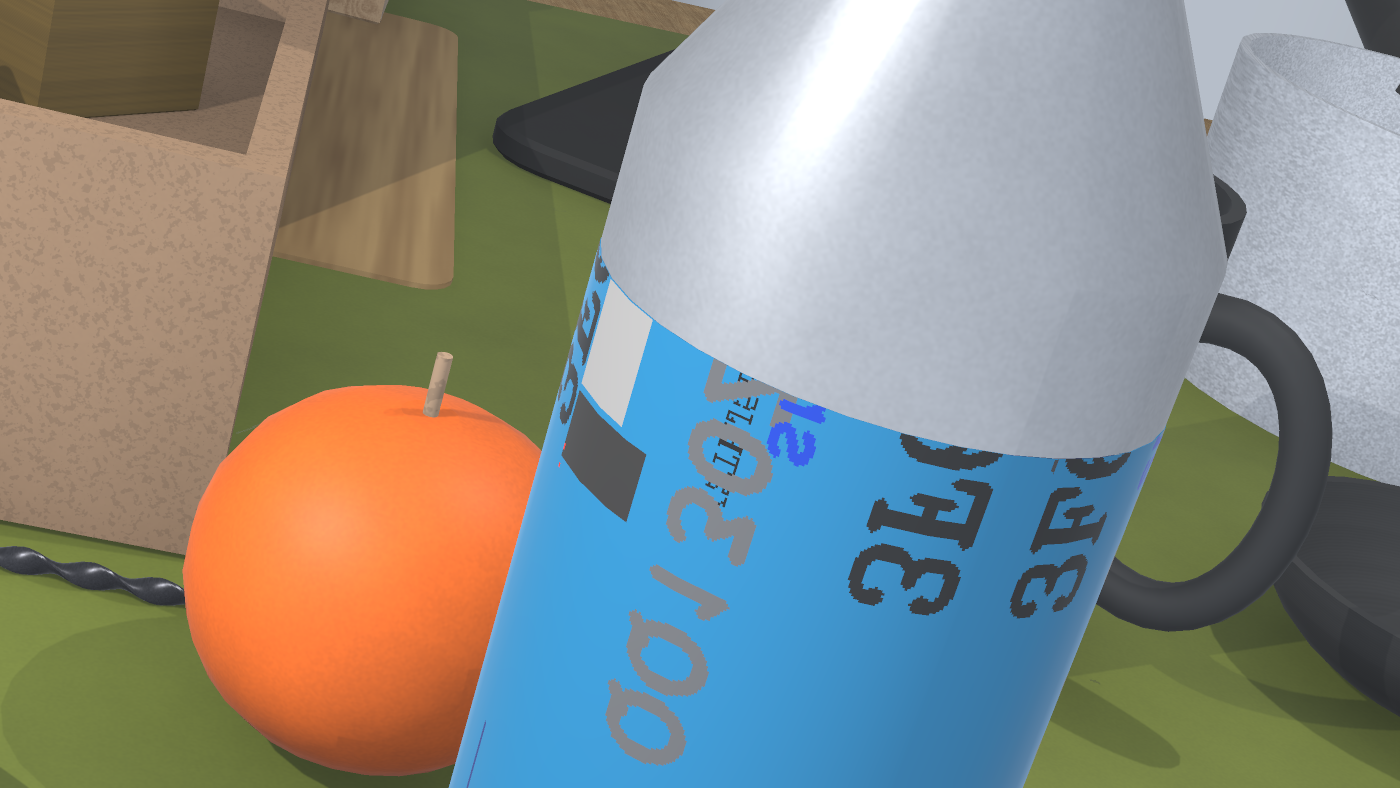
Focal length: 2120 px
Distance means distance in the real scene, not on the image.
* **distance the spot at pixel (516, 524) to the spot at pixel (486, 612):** 1.5cm
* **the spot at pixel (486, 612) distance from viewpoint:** 31.6cm
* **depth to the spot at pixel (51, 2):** 55.2cm
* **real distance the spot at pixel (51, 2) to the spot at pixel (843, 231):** 39.4cm
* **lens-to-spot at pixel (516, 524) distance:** 32.2cm
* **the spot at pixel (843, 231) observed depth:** 21.4cm
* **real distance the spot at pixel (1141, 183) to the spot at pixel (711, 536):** 5.9cm
